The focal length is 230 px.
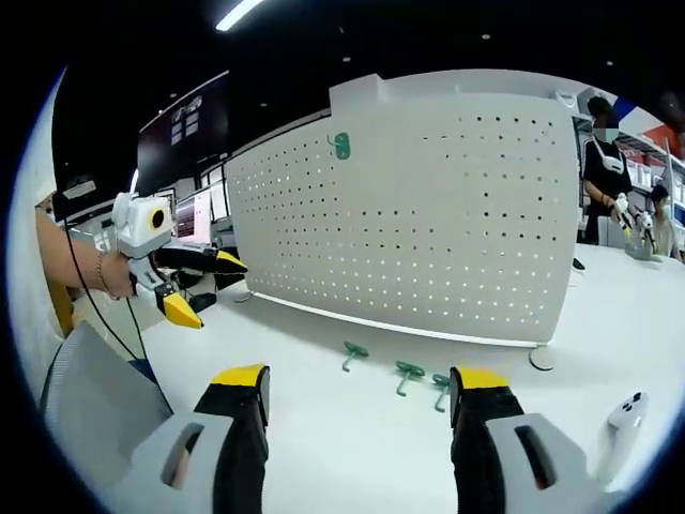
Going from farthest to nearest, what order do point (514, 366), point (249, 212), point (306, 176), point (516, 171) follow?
point (249, 212)
point (306, 176)
point (514, 366)
point (516, 171)

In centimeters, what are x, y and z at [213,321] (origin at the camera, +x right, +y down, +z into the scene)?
(-34.3, 14.2, 45.6)

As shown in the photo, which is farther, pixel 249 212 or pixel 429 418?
pixel 249 212

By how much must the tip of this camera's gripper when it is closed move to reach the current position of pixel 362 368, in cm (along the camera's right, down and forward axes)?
(-0.1, 9.9, 17.6)

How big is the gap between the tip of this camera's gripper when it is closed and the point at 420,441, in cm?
15.4

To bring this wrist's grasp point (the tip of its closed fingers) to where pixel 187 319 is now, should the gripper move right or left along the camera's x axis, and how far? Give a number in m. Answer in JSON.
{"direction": "left", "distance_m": 0.174}

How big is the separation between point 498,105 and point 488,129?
0.04 metres

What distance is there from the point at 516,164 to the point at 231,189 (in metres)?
0.60

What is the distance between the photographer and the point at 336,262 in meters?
0.41

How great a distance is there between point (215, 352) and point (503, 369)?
0.48 m

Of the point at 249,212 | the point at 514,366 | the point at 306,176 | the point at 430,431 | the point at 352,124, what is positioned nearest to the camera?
the point at 430,431

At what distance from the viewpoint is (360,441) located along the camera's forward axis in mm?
189

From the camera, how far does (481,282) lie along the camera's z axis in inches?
11.34

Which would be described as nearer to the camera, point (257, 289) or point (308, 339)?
point (308, 339)

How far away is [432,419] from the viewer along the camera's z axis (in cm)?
20.3

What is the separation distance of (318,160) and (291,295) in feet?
0.99

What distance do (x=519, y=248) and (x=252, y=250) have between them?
557 mm

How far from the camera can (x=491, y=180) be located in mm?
238

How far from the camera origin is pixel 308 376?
0.30m

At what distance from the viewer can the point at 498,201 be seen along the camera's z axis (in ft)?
0.80

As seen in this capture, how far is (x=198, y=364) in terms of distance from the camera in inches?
12.09

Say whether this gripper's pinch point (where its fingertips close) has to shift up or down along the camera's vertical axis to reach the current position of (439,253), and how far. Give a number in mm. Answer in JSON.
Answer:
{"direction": "up", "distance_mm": 69}

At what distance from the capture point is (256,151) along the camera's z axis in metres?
0.42

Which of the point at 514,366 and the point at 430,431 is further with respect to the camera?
the point at 514,366

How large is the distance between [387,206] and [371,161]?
0.07 metres

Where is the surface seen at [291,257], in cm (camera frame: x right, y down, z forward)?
(-13.3, -1.1, 45.9)

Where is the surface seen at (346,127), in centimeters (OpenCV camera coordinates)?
(-1.4, -21.0, 30.9)
